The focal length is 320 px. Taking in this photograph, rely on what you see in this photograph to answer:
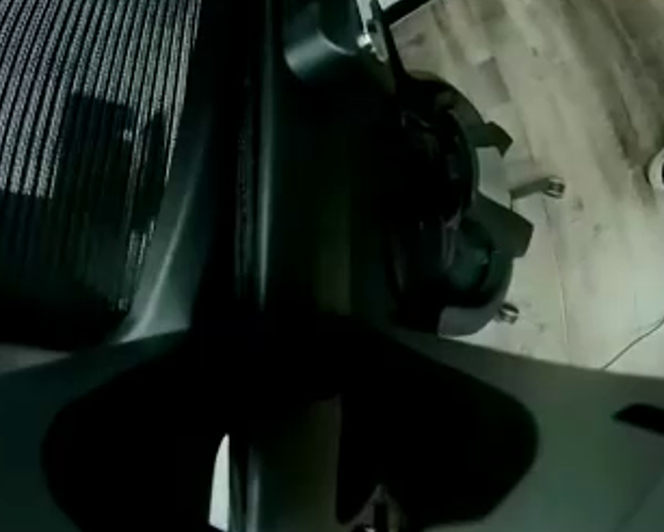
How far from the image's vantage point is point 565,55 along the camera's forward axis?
745 mm

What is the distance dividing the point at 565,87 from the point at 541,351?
0.756 metres

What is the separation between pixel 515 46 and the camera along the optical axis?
2.705 ft

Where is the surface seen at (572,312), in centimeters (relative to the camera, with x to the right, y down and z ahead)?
(66.1, 16.4, 85.8)

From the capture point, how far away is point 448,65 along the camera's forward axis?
972 millimetres

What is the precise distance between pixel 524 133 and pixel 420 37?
535mm

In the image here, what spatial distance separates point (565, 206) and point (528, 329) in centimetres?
36.1

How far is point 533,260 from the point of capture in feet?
2.999

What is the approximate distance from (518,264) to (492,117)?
0.454m

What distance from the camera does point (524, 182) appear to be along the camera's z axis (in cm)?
90.0

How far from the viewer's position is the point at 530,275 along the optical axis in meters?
0.923

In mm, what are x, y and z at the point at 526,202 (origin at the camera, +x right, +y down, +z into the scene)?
(575, -157, 903)

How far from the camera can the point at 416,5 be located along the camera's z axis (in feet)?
3.223

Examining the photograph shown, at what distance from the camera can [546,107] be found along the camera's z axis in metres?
0.818

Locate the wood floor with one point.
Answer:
[606, 61]
